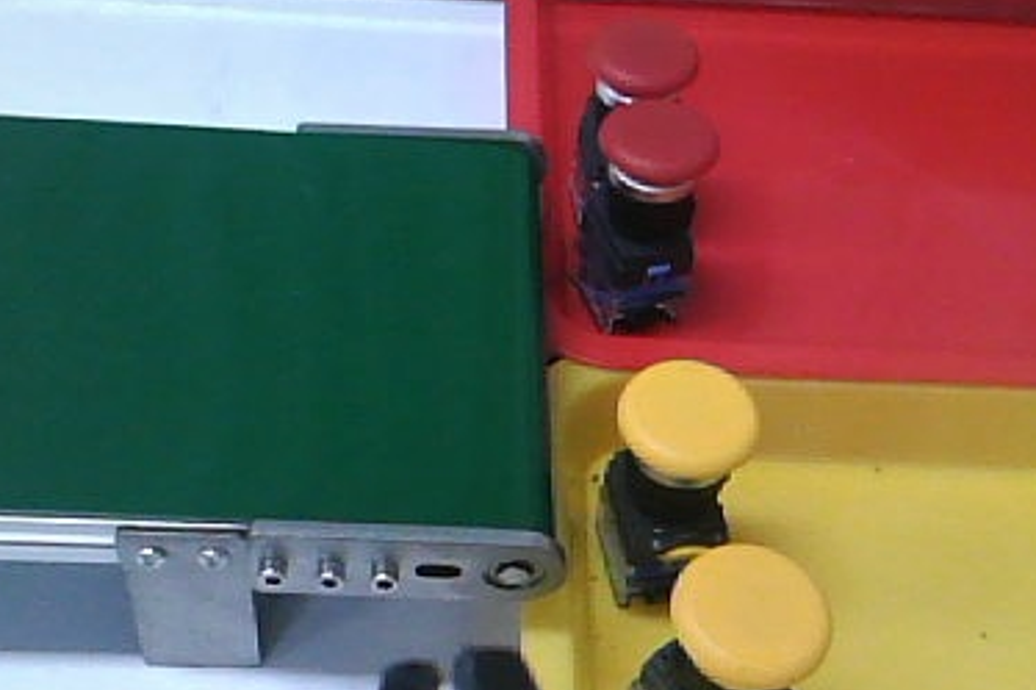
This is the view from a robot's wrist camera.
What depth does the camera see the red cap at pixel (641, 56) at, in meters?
0.448 m
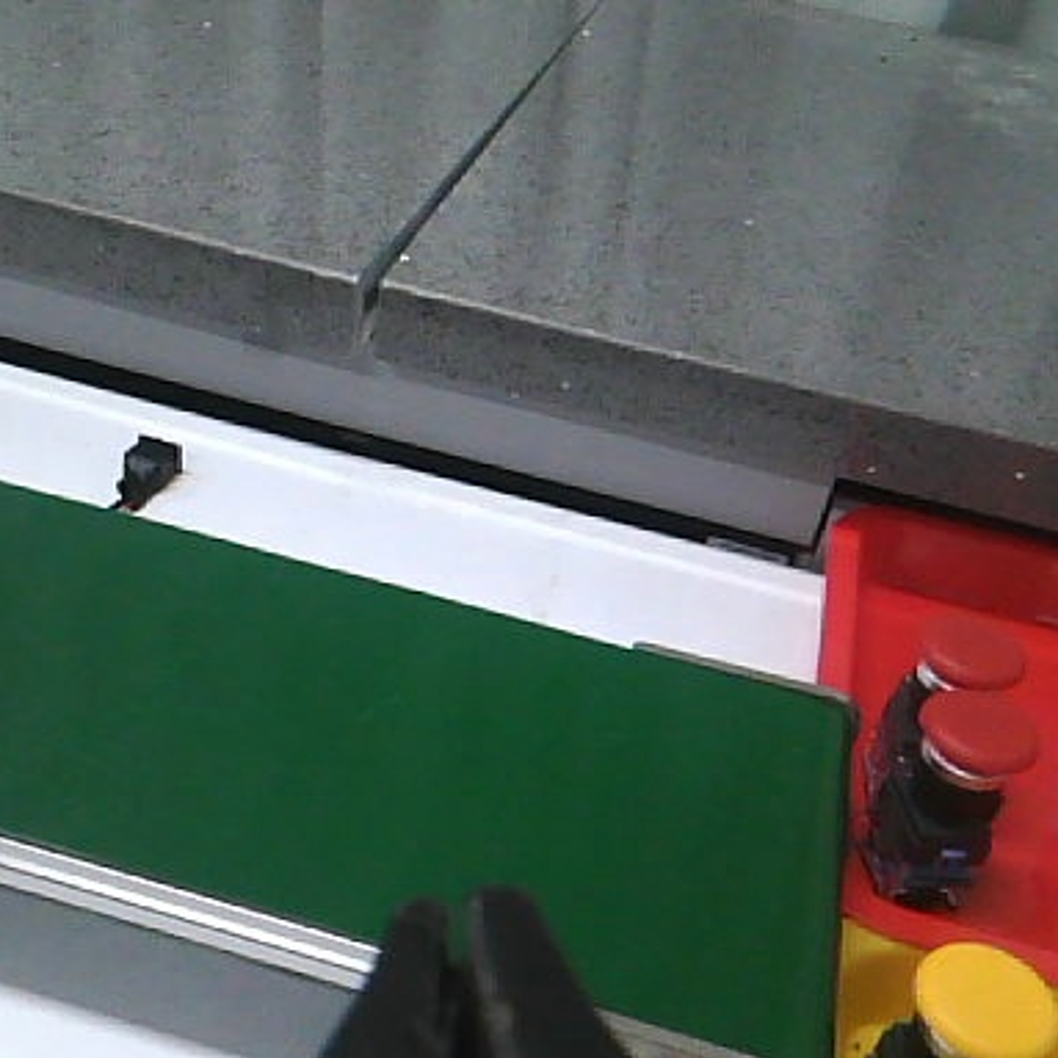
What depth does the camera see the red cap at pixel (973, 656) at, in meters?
0.474 m
